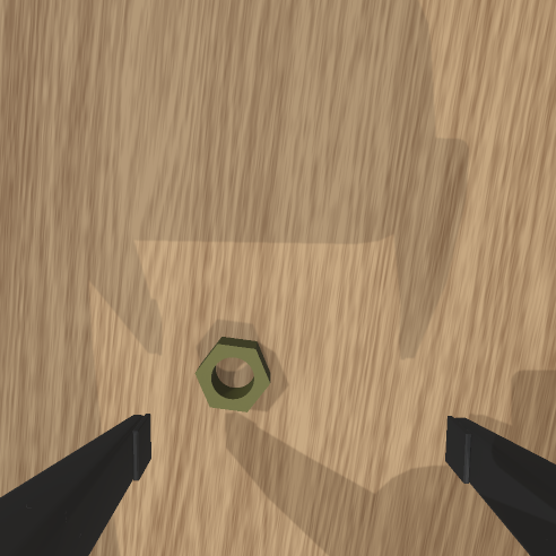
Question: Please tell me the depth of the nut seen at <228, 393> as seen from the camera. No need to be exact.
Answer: approximately 18 centimeters

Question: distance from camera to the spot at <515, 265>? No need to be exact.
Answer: approximately 18 centimeters

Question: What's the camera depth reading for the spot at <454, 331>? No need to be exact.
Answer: approximately 18 centimeters

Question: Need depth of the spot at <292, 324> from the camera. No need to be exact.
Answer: approximately 18 centimeters

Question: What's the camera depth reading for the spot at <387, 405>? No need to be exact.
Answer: approximately 19 centimeters

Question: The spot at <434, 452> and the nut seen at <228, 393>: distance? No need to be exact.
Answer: approximately 9 centimeters

